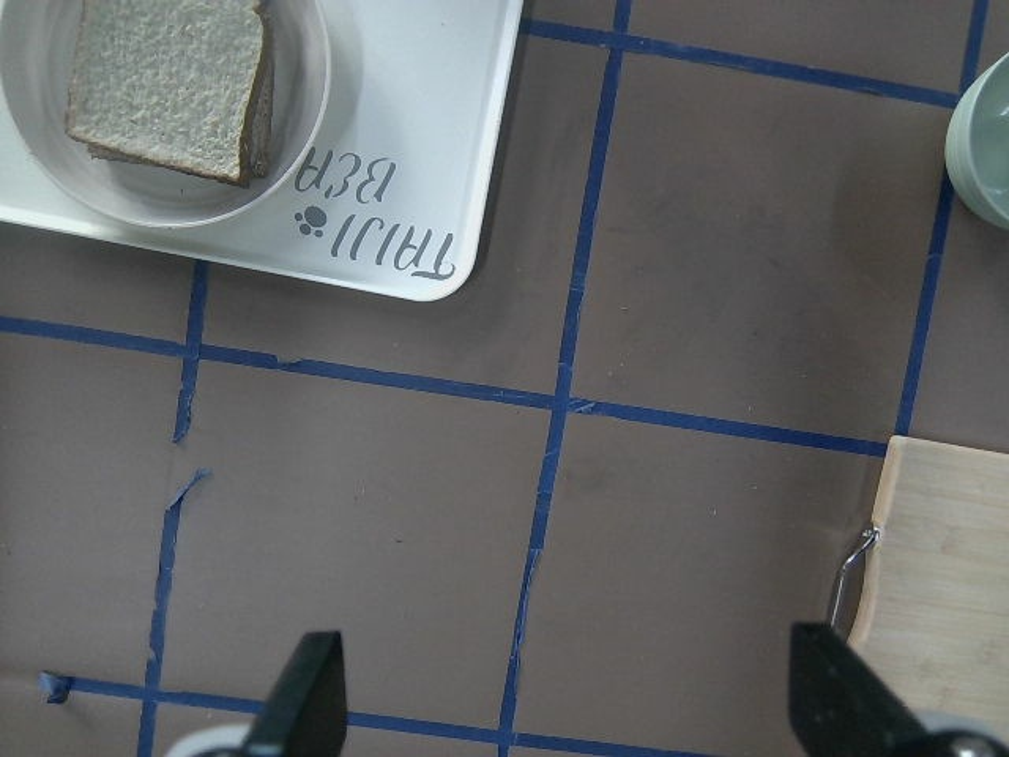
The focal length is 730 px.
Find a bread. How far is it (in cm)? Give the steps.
Position in the image: (174, 74)
Opposite edges: (70, 93), (271, 93)
Apparent size = 271 - 70 = 201 px
Physical size: about 11.4 cm
Distance = focal length * physical size / apparent size = 730 * 11.4 / 201 = 41.4 cm
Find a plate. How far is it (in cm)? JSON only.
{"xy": [145, 196], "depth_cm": 46.9}
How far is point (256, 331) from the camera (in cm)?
47.7
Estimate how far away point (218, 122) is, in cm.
43.0
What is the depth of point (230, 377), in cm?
47.8
